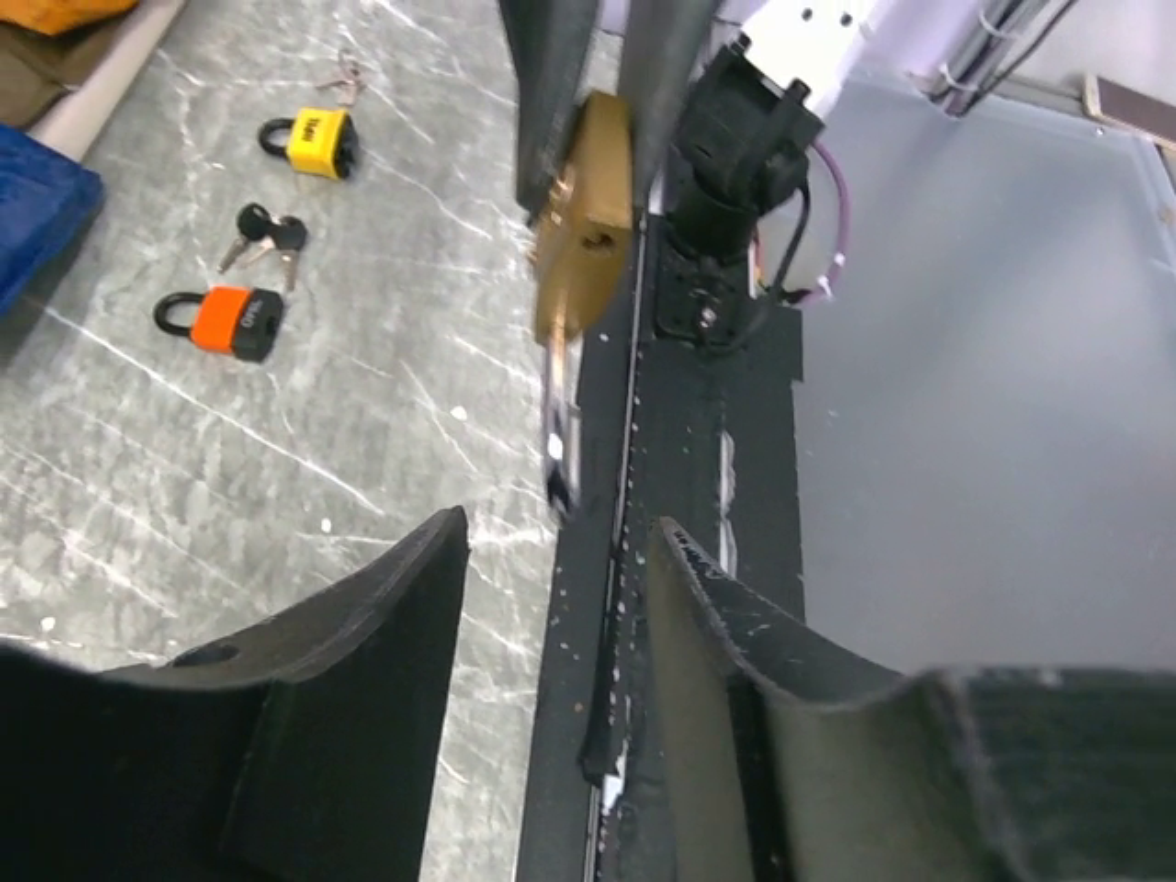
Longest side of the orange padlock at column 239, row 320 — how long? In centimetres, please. Estimated 7.9 centimetres.
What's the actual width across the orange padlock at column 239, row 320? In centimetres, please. Probably around 4.2 centimetres.
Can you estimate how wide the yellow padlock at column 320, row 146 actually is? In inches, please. Maybe 1.8 inches.
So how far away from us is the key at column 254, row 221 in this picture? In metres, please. 0.481 metres, roughly.
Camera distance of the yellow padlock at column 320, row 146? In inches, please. I'd estimate 19.9 inches.
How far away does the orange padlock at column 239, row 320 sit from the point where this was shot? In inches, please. Approximately 17.2 inches.
